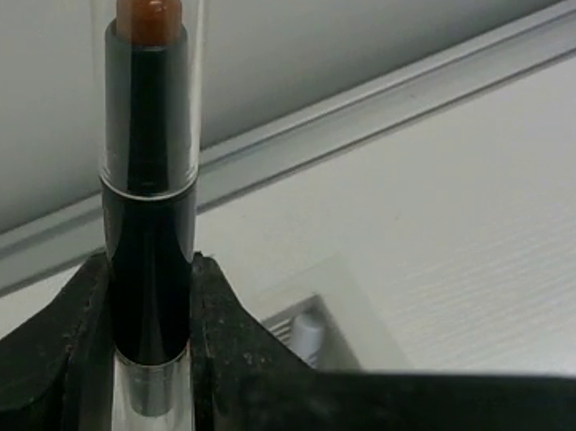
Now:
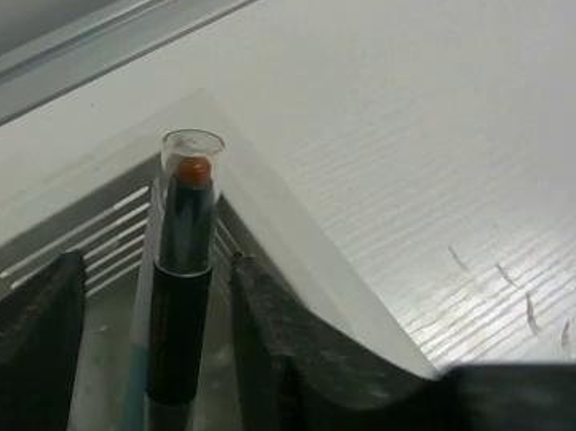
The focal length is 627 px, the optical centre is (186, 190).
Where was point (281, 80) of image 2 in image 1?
[408, 206]
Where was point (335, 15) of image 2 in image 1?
[462, 150]
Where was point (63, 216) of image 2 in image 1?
hidden
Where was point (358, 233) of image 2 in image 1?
[465, 351]
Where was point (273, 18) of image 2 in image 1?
[405, 149]
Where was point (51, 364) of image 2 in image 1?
on the gripper
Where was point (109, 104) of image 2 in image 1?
[259, 215]
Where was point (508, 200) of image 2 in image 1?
out of view
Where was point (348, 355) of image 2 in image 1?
on the gripper
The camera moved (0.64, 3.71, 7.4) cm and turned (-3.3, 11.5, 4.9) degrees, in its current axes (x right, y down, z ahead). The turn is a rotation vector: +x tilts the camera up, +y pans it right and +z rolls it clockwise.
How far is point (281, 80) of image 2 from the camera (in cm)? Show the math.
Same point in image 1: (408, 206)
Lens distortion: small
Without the rotation = (408, 206) rotated by (3.3, -11.5, -4.9) degrees = (273, 157)
Disparity in y = 157 − 80 = 77 px
Pixels from centre = 157 − 190 = -33 px
Depth = (focal length × move down − pixels from centre × move ahead) ÷ disparity = (627 × 3.71 − (-33) × 7.4) ÷ 77 = (2326.17 − (-244.2)) ÷ 77 = 2570.37 ÷ 77 = 33.4 cm
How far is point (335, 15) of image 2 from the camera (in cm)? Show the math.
Same point in image 1: (462, 150)
Lens distortion: small
Without the rotation = (462, 150) rotated by (3.3, -11.5, -4.9) degrees = (318, 100)
Disparity in y = 100 − 15 = 85 px
Pixels from centre = 100 − 190 = -90 px
Depth = (focal length × move down − pixels from centre × move ahead) ÷ disparity = (627 × 3.71 − (-90) × 7.4) ÷ 85 = (2326.17 − (-666)) ÷ 85 = 2992.17 ÷ 85 = 35.2 cm
